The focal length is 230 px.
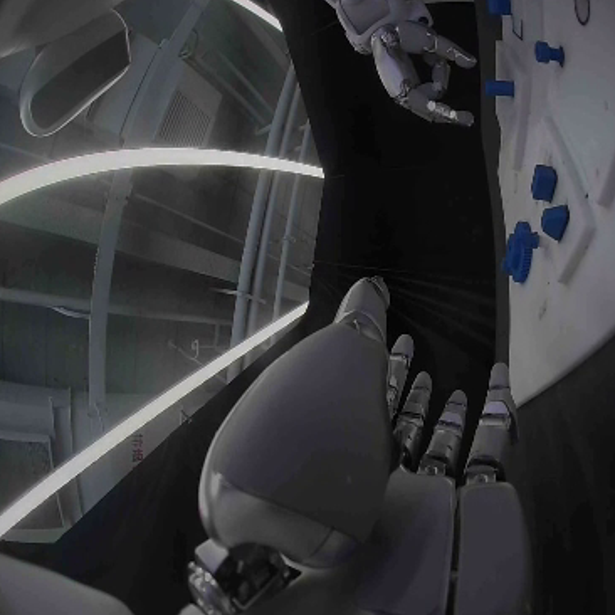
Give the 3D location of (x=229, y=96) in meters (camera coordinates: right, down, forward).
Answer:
(-0.930, -1.908, 2.119)

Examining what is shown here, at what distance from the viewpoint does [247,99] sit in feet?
7.372

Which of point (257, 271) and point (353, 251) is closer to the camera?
point (353, 251)

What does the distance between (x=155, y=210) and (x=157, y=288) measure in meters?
0.562

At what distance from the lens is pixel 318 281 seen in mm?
1675

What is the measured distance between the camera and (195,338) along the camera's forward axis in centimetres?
228.5

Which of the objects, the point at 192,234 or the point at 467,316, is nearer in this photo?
the point at 467,316

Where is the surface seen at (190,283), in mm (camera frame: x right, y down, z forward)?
(-1175, -201, 2135)

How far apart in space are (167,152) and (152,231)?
30.50 inches

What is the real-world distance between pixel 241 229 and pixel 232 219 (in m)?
0.135

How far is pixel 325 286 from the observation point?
163.1cm

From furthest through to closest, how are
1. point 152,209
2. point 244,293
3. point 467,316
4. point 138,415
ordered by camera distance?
1. point 244,293
2. point 152,209
3. point 138,415
4. point 467,316

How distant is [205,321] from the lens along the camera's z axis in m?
2.343

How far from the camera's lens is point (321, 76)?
109.1 centimetres

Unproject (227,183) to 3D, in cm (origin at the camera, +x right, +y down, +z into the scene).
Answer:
(-86.4, -104.9, 223.7)

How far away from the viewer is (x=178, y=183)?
187.5 cm

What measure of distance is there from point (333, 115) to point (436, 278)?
1038 mm

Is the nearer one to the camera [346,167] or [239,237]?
[346,167]

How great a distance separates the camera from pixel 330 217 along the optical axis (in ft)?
5.474

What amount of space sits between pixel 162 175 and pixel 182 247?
1.887 ft

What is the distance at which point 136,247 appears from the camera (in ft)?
5.471

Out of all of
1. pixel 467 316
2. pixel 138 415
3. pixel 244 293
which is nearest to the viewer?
pixel 467 316

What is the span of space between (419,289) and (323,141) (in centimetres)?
106.8
